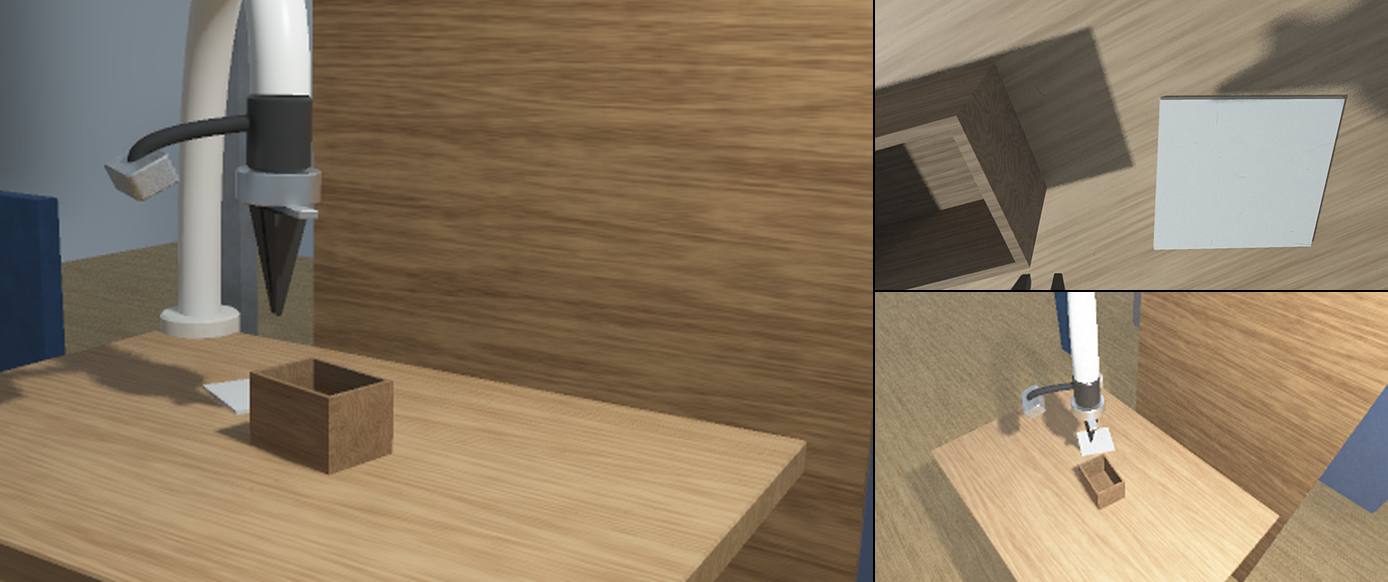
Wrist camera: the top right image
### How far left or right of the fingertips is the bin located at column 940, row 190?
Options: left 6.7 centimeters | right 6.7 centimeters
left 6.7 centimeters

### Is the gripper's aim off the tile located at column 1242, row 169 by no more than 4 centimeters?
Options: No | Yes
No

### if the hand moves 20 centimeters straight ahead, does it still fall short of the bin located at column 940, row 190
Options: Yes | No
No

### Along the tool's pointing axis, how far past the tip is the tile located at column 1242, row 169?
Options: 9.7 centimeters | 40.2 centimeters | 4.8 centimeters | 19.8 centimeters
9.7 centimeters

